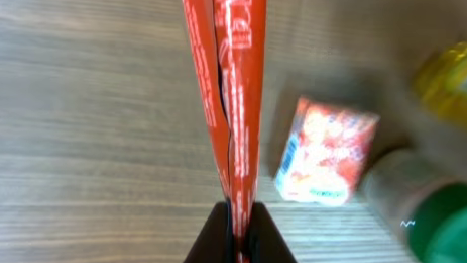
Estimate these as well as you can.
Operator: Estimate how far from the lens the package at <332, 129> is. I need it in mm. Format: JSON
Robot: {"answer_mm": 233}
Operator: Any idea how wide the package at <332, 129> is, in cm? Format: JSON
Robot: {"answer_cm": 5.8}
